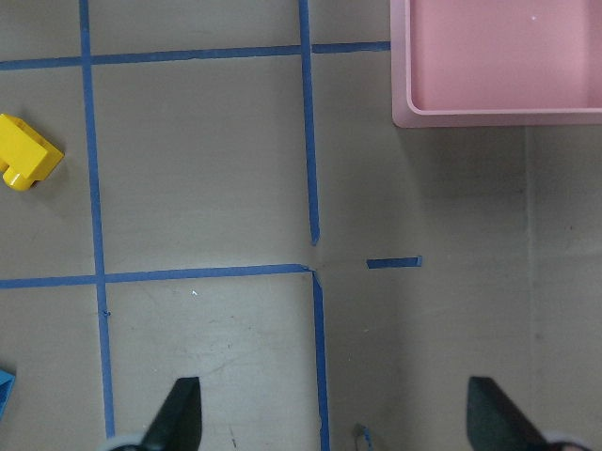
The side offset from the fingertips to the yellow block works out to 29.7 cm left.
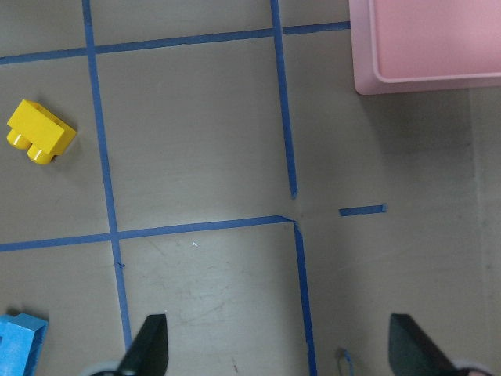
The side offset from the fingertips to the yellow block at <37, 131> works out to 27.5 cm left.
